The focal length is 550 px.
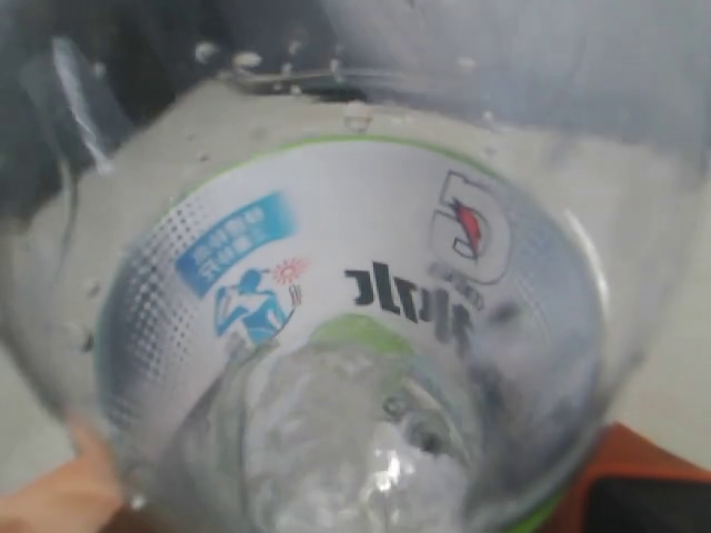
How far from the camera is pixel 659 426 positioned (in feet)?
1.252

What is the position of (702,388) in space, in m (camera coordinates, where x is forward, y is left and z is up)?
(0.393, -0.248, -0.102)

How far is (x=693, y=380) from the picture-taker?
0.399 metres

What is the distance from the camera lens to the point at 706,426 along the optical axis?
37.4 cm

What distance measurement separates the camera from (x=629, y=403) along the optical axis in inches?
15.70

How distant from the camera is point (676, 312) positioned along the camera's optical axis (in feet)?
1.444

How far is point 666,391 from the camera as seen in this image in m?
0.398

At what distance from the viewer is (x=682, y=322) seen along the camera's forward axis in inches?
17.02

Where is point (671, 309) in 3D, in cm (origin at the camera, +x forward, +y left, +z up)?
(44.4, -25.5, -5.2)

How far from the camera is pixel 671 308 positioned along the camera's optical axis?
0.444m

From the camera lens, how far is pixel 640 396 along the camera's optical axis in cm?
40.0
